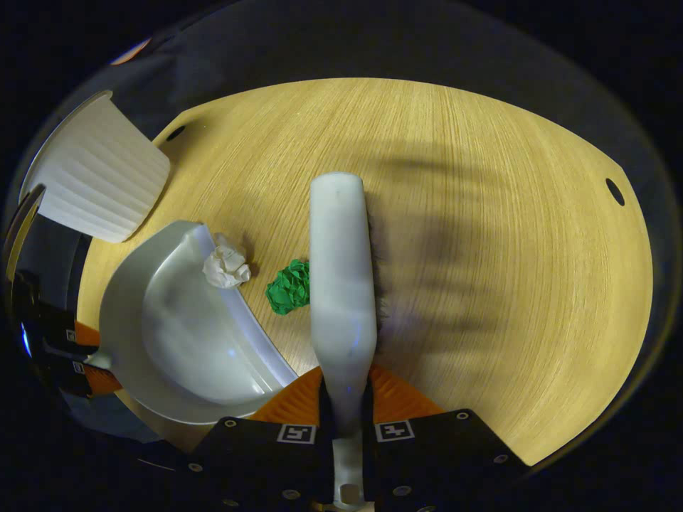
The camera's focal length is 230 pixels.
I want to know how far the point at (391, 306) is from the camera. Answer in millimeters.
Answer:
148
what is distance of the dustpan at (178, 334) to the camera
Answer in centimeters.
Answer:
16.4
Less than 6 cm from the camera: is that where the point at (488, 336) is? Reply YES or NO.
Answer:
NO.
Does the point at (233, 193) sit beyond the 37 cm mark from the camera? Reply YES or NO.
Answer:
NO.
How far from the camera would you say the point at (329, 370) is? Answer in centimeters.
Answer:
9.7
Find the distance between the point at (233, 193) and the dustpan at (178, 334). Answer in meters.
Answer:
0.168
